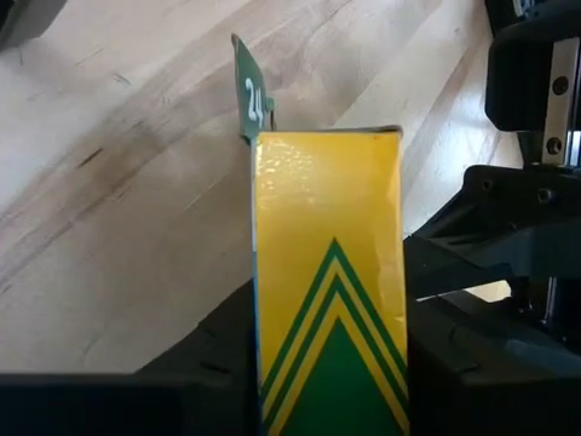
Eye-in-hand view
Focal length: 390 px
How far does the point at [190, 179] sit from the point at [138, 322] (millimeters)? 39 mm.
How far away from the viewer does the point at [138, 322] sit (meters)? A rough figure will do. 0.09 m.
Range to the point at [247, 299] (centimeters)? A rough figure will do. 9 cm.
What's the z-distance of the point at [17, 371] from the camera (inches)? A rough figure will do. 3 in.
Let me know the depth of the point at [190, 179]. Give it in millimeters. 106 mm.
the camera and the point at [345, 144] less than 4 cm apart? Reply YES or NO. NO.
